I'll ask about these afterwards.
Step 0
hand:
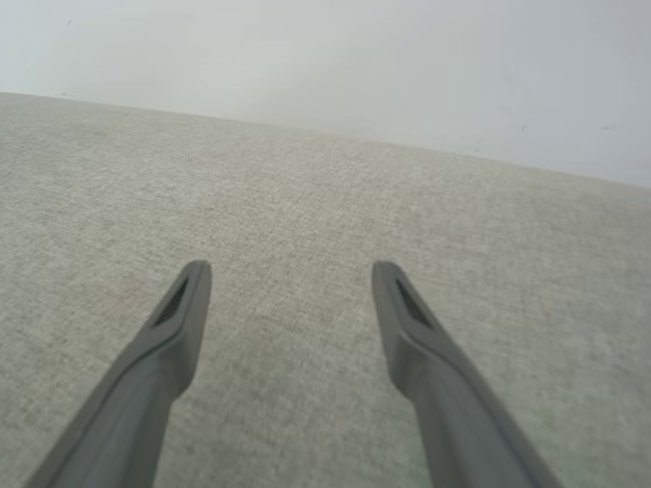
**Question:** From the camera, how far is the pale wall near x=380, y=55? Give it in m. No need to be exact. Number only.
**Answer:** 0.43

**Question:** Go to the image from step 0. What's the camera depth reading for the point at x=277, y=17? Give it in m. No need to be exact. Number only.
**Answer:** 0.45

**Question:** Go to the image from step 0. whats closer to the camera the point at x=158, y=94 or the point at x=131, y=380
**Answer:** point at x=131, y=380

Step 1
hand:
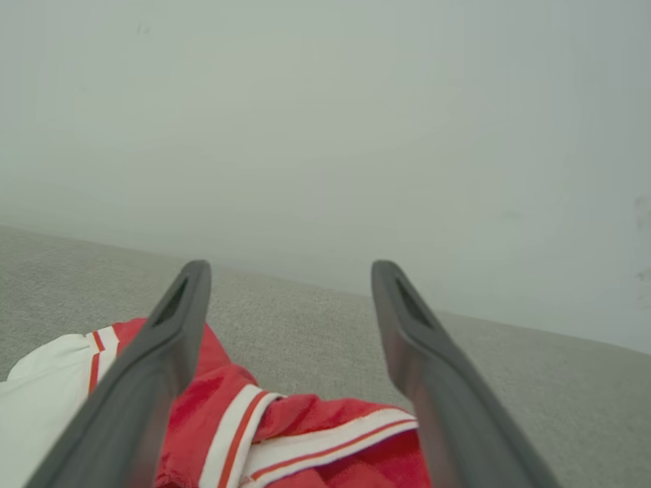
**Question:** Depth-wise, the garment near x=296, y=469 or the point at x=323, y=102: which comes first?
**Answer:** garment near x=296, y=469

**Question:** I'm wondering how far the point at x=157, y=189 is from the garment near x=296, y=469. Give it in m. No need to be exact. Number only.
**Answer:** 0.56

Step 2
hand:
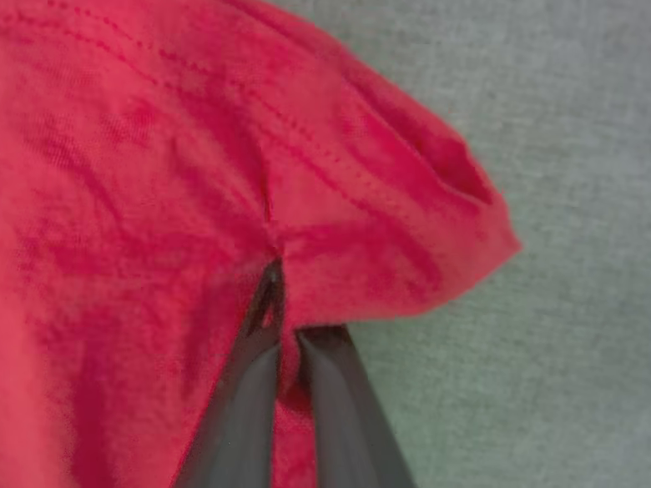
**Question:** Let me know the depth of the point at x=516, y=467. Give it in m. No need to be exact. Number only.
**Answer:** 0.11

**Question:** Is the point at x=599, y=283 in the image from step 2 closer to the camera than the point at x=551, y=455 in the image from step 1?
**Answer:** Yes

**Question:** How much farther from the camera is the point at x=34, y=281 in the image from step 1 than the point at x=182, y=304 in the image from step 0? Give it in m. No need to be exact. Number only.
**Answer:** 0.28

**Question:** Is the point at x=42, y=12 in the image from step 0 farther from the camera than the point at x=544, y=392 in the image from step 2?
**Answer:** Yes

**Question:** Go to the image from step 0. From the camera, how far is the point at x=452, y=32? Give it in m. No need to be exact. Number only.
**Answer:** 0.40

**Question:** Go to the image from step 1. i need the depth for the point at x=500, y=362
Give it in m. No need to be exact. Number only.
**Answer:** 0.36

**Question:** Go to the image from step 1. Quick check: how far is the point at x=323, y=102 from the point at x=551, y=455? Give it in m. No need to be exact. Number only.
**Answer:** 0.46

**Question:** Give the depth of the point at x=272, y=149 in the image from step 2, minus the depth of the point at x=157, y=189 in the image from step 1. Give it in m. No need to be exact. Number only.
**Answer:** -0.55

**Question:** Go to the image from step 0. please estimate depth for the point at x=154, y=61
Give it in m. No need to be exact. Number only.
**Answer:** 0.56

